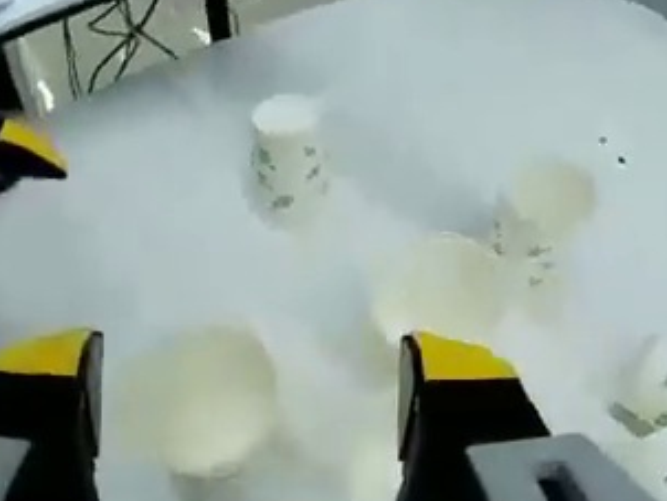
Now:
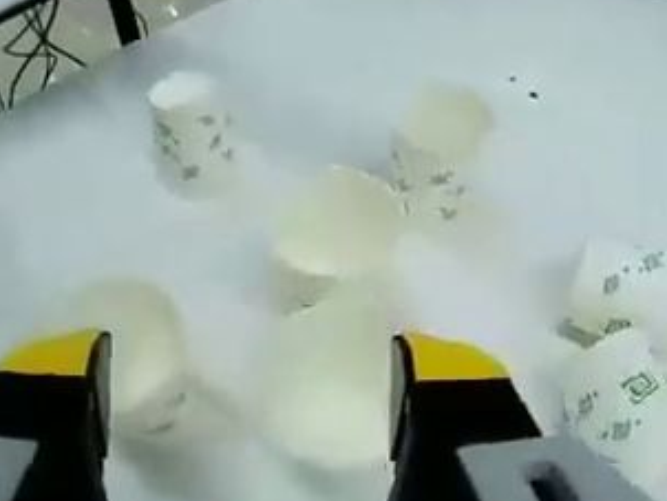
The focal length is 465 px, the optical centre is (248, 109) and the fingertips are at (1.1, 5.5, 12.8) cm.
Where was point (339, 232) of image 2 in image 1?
[442, 303]
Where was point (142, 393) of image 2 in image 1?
[236, 453]
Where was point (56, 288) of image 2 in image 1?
[132, 305]
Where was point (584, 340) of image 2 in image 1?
[638, 430]
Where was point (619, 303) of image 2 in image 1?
out of view
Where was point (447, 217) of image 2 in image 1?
[533, 285]
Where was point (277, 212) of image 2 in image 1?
[372, 262]
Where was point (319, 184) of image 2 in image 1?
[416, 236]
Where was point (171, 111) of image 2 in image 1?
[273, 138]
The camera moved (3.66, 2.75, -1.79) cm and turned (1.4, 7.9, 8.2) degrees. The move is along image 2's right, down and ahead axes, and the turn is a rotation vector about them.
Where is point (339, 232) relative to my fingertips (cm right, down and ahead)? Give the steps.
Same point in image 1: (442, 303)
Lens distortion: too large to triangulate
Depth by eye ≈ 21.8 cm
Right of the camera ≈ 4.4 cm
Down from the camera ≈ 6.0 cm
From the fingertips = (right, down, depth) − fingertips = (4.4, 6.0, 21.8) − (1.1, 5.5, 12.8) = (3.3, 0.5, 9.0) cm
Between the fingers? no
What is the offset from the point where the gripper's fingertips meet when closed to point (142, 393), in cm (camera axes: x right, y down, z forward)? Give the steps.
Same point in image 1: (236, 453)
Lens distortion: too large to triangulate
Depth by eye ≈ 15.1 cm
Right of the camera ≈ -4.1 cm
Down from the camera ≈ 10.9 cm
From the fingertips = (right, down, depth) − fingertips = (-4.1, 10.9, 15.1) − (1.1, 5.5, 12.8) = (-5.2, 5.4, 2.3) cm
Between the fingers? no
